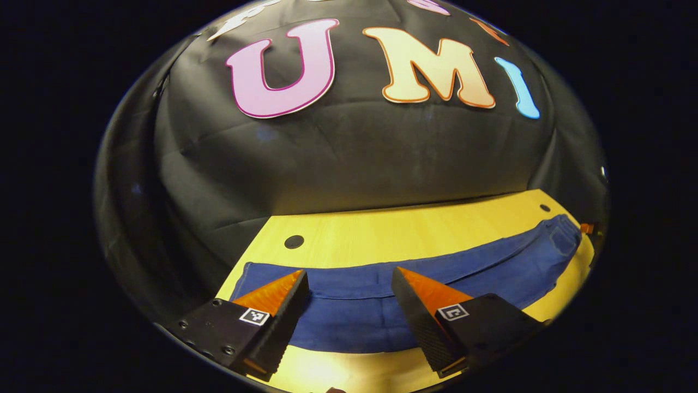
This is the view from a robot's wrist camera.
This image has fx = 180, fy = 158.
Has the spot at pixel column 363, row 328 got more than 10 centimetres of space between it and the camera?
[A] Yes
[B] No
[A]
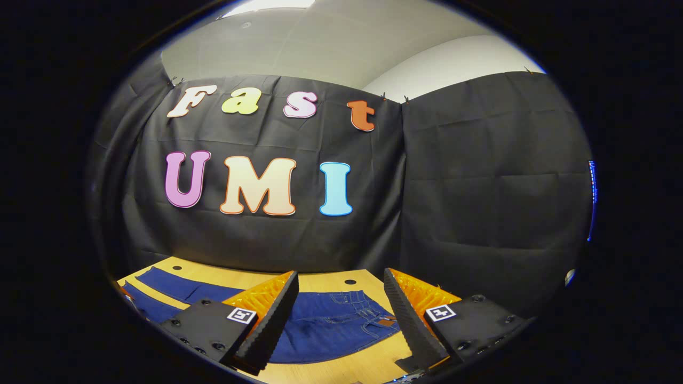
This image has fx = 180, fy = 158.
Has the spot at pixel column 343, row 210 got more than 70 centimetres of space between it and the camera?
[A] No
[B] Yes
[B]
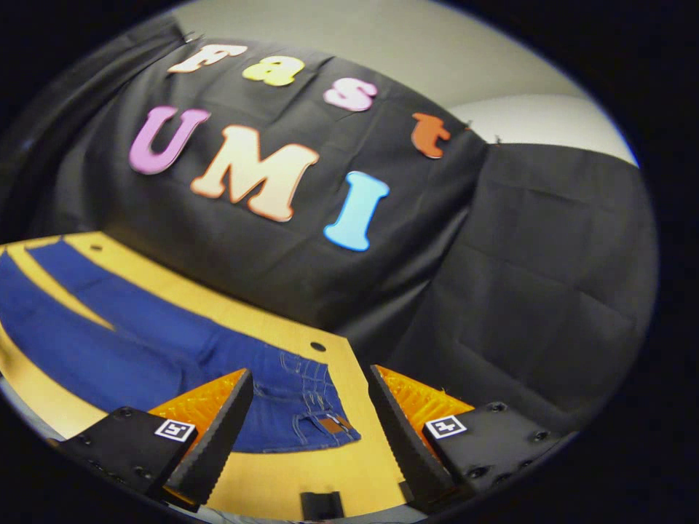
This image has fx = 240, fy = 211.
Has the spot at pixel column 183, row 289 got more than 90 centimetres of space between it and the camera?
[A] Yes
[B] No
[B]
